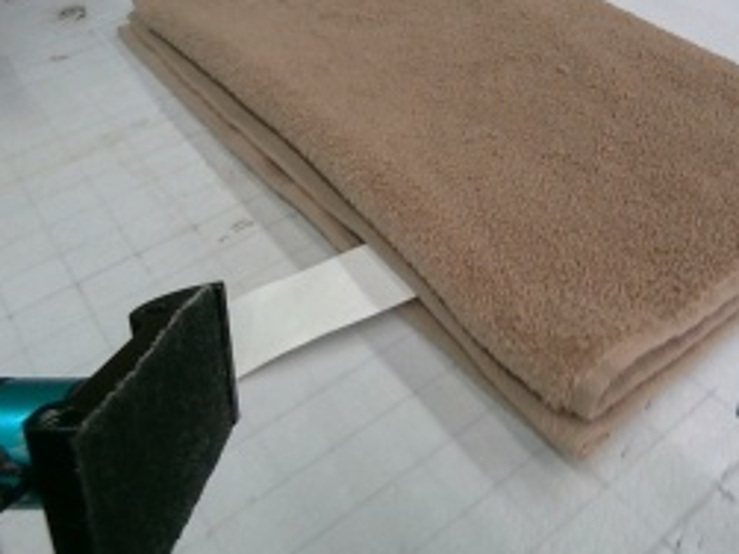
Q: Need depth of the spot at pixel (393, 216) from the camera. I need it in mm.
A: Close to 217 mm.
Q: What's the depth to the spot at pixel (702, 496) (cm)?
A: It's roughly 16.9 cm from the lens.
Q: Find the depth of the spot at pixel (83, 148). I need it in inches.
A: Around 12.1 in.
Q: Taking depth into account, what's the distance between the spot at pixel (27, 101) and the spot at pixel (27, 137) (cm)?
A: Looks like 3.4 cm.
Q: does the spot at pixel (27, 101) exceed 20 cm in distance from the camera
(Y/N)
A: Y
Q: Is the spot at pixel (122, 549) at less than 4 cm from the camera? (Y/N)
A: N
